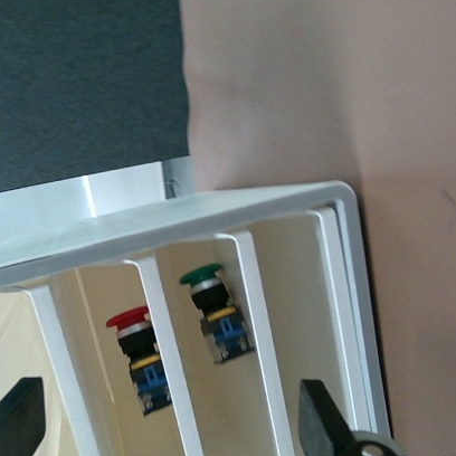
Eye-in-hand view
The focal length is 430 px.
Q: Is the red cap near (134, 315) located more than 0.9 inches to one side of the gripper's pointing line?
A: Yes.
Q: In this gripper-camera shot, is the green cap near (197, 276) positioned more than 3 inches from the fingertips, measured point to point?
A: Yes.
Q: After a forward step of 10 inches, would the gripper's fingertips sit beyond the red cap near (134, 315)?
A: Yes.
